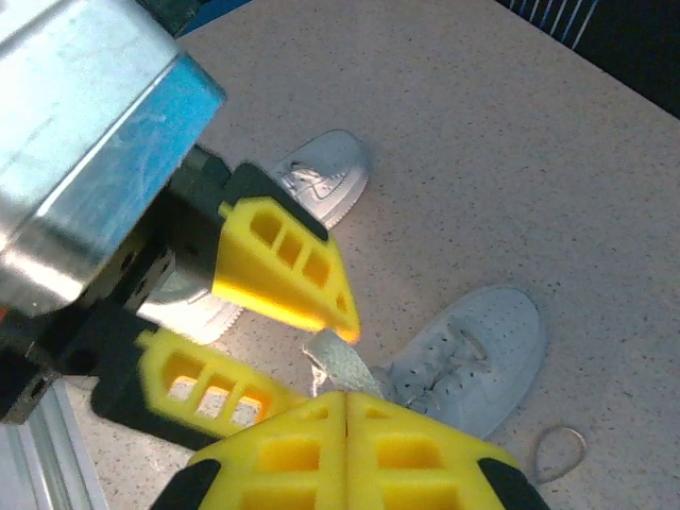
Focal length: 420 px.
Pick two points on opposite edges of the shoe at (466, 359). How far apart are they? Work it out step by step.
Real size ≈ 9.6 cm
Opposite edges: (435, 320), (509, 412)
Size in pixels = √((509 - 435)² + (412 - 320)²) = 118 px
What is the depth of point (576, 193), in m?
0.44
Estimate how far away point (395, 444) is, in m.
0.07
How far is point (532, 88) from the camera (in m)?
0.51
